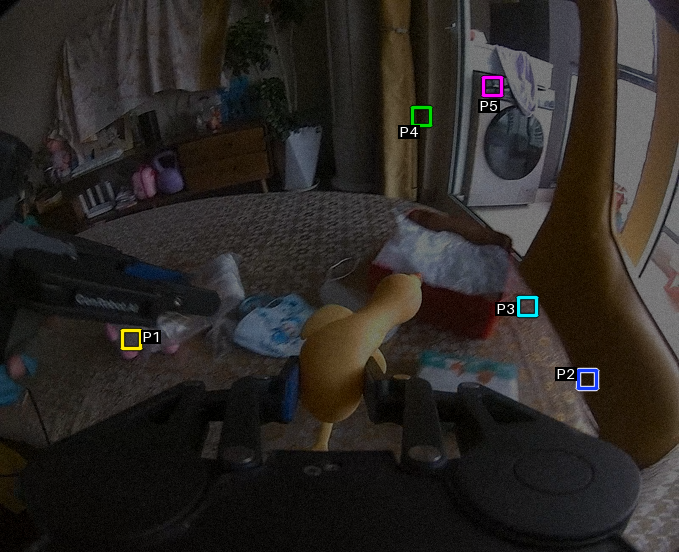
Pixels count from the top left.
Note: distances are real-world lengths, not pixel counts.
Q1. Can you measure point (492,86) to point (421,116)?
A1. 45.2 cm

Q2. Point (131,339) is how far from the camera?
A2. 34.2 cm

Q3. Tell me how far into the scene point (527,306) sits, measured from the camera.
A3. 40.3 cm

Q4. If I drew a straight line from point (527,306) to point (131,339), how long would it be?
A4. 55.2 cm

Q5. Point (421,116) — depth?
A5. 140.1 cm

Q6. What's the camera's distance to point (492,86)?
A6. 123.8 cm

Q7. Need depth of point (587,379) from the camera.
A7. 47.5 cm

